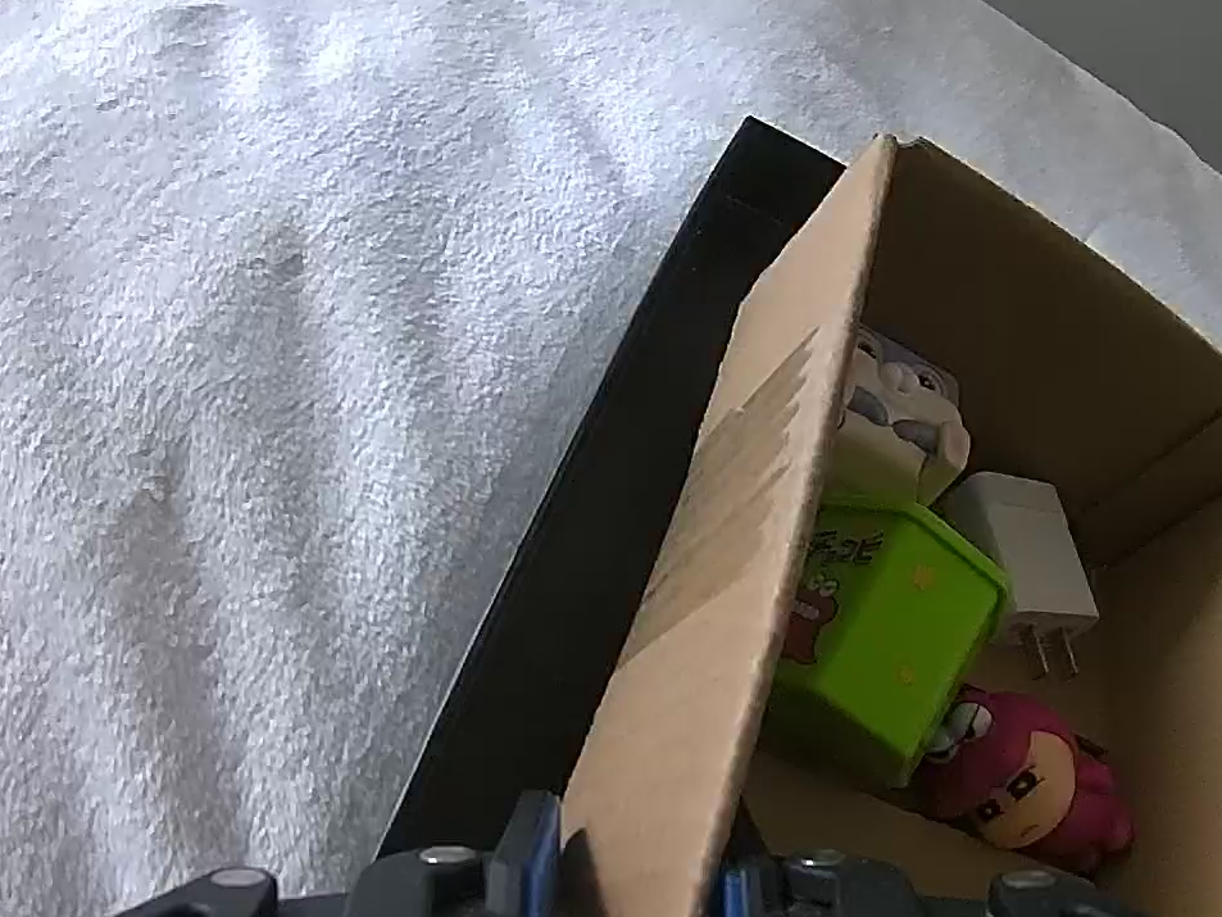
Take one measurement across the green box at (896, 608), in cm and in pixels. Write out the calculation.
True size ≈ 6.1 cm
Edges: (850, 776), (925, 507)
Size in the image = √((925 - 850)² + (776 - 507)²) = 279 px
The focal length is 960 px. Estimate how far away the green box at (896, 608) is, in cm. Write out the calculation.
Depth = focal length × true size / size in the image = 960 × 6.1 / 279 = 21.0 cm
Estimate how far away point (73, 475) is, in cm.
20.6
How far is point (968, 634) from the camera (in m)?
0.20
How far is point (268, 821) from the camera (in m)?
0.19
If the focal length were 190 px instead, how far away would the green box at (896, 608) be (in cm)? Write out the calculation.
Depth = focal length × true size / size in the image = 190 × 6.1 / 279 = 4.2 cm
